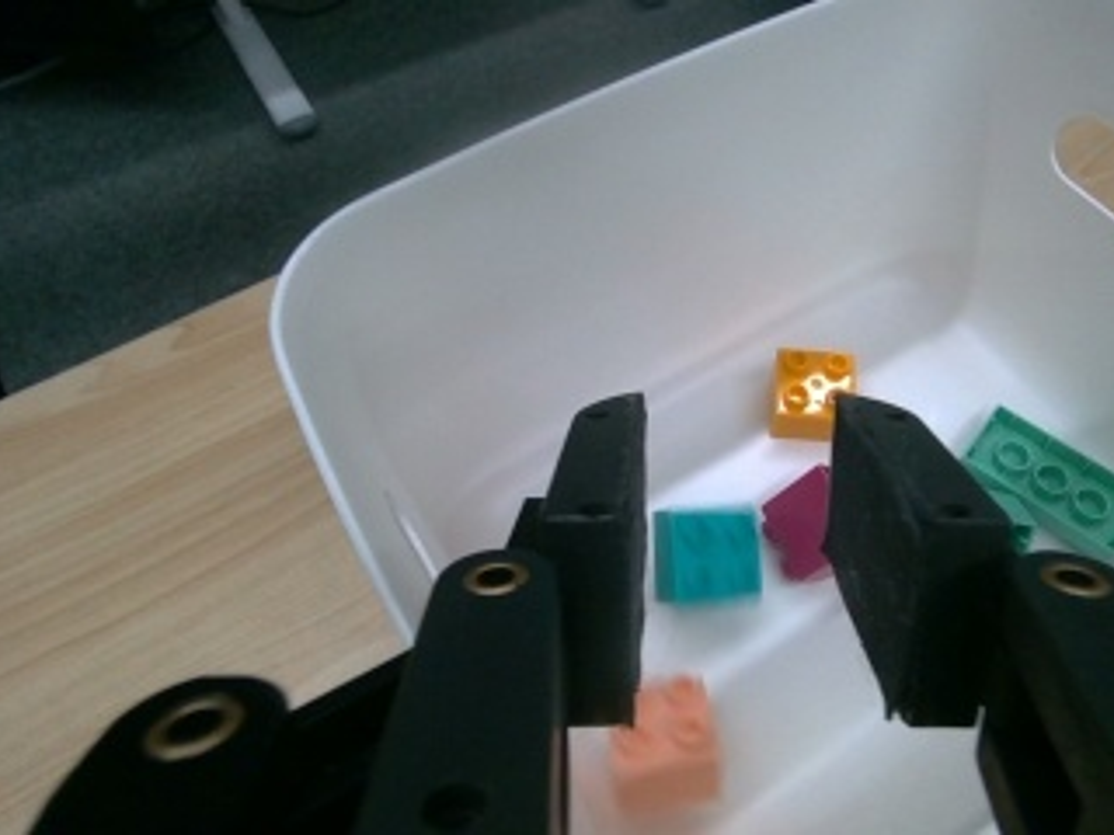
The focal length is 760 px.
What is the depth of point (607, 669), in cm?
8.2
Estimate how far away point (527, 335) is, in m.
0.249
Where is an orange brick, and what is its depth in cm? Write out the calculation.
Position in the image: (816, 391)
Edge pixels: (814, 349), (814, 440)
Size in the image = 440 - 349 = 91 px
Physical size ≈ 3.6 cm
Distance = focal length · physical size / size in the image = 760 · 3.6 / 91 = 30.1 cm
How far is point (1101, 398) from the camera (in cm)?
29.8
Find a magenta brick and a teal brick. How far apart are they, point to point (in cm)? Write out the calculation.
Magenta brick: at (795, 520), depth ≈ 27.1 cm
Teal brick: at (704, 554), depth ≈ 26.1 cm
Gap across the image ≈ 3.5 cm
Depth gap = 27.1 - 26.1 = 1.0 cm
Straight-line distance = √(gap across the image² + depth gap²) = √(3.5² + 1.0²) = 3.6 cm
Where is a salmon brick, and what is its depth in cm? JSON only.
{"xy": [670, 746], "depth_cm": 23.1}
